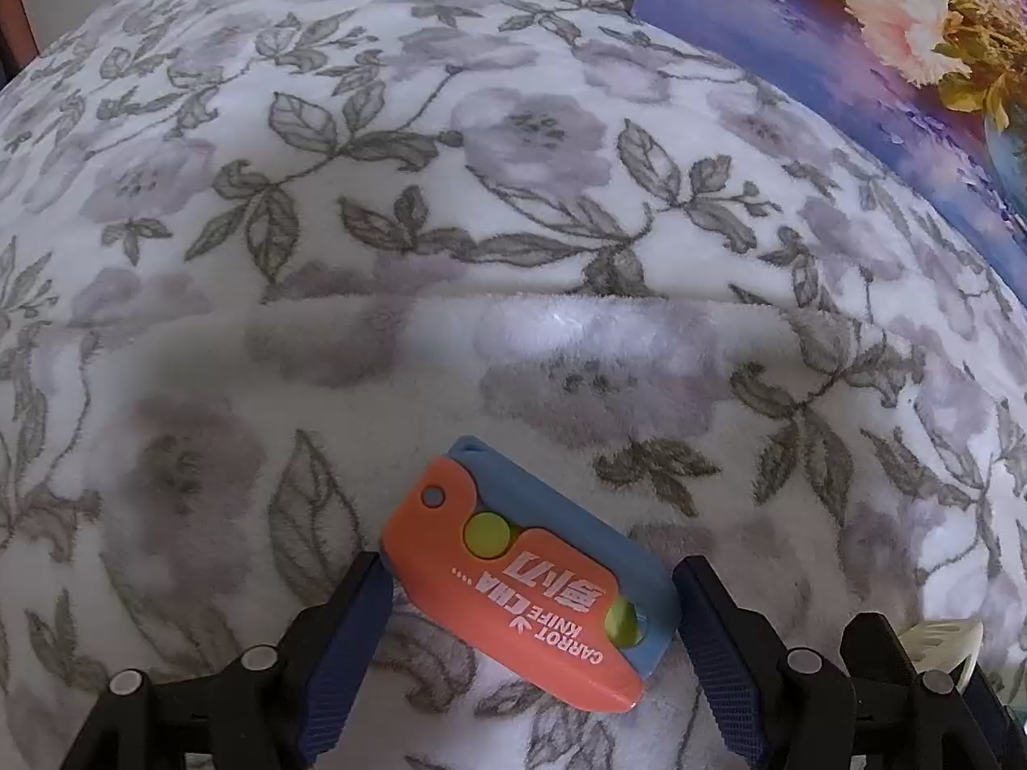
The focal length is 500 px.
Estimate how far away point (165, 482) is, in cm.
11.4
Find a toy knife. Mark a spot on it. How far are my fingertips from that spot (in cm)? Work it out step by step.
Where the fingertips would meet: at (524, 555), depth ≈ 13.1 cm
Toy knife: at (534, 578), depth ≈ 10.0 cm
Forward = object depth - fingertip depth = 10.0 - 13.1 = -3.1 cm
Right of the fingertips ≈ 0.2 cm
Down from the fingertips ≈ -0.3 cm
Distance = sqrt(forward^2 + right^2 + down^2) = sqrt((-3.1)^2 + 0.2^2 + (-0.3)^2) = 3.1 cm
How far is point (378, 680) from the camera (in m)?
0.111
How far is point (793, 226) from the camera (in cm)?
18.1
